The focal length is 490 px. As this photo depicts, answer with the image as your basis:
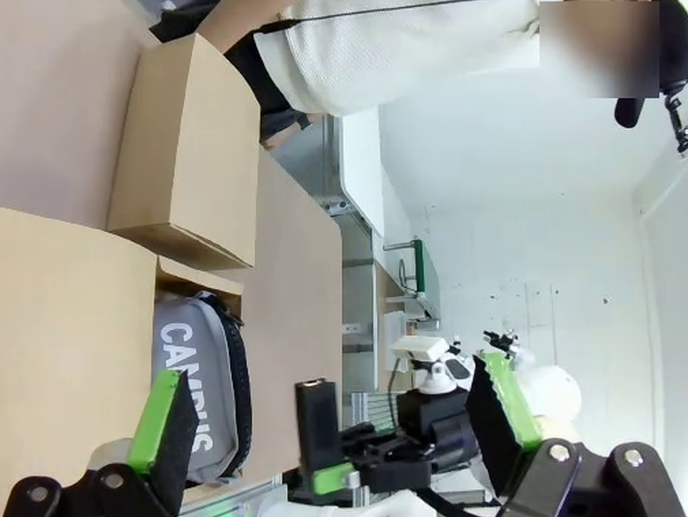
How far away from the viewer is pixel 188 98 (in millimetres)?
500

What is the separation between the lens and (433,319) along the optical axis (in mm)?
2904

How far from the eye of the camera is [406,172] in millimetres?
3531

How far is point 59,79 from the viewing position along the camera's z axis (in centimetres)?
41.6

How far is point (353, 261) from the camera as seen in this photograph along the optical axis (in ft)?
9.810

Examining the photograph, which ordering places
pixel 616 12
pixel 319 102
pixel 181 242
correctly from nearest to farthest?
pixel 181 242 → pixel 616 12 → pixel 319 102

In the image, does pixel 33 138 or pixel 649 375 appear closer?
pixel 33 138

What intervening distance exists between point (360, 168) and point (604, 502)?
1.712 m

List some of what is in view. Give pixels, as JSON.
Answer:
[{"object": "grey pencil case", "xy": [200, 383]}]

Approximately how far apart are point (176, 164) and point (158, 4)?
5.849 feet

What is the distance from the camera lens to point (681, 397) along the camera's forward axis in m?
2.598

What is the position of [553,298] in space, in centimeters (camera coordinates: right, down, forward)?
(154.2, 29.2, 340.5)

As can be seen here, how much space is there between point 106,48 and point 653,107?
3.134m

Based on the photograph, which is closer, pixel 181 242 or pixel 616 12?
pixel 181 242

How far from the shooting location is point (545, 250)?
11.580 ft

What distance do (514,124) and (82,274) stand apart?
3033 millimetres

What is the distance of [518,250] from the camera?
3.590 metres

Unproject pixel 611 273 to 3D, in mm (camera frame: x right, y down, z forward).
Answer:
(2001, 120, 3334)
